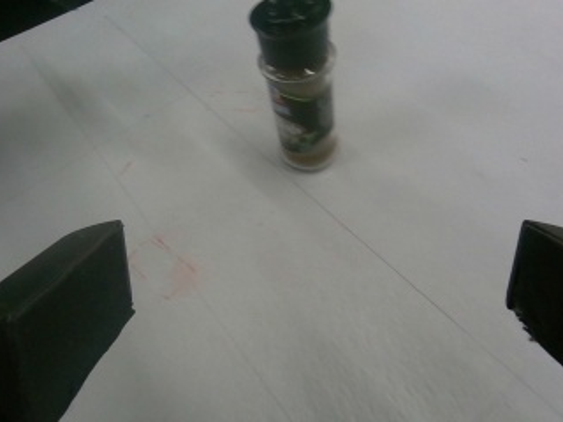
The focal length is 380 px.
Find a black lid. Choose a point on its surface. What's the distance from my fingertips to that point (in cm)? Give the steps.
Where the fingertips would meet: pixel (312, 233), depth ≈ 11.2 cm
Black lid: pixel (287, 21), depth ≈ 17.7 cm
Ahead = object depth − fingertip depth = 17.7 − 11.2 = 6.5 cm
Right of the fingertips ≈ -0.6 cm
Down from the fingertips ≈ -9.4 cm
Straight-line distance = √(ahead² + right² + down²) = √(6.5² + (-0.6)² + (-9.4)²) = 11.4 cm
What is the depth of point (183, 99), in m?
0.325
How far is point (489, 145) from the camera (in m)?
0.252
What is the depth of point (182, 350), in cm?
20.5
